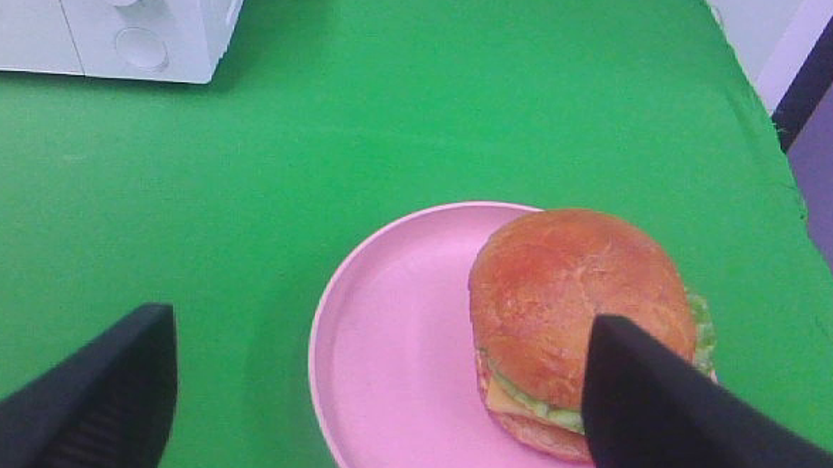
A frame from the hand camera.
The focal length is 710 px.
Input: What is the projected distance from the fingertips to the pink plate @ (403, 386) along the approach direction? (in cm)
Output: 20.7 centimeters
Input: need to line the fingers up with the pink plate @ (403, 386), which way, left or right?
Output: right
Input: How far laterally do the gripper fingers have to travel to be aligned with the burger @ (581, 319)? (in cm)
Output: right 8.6 centimeters
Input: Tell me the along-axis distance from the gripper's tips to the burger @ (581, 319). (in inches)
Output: 6.3 inches
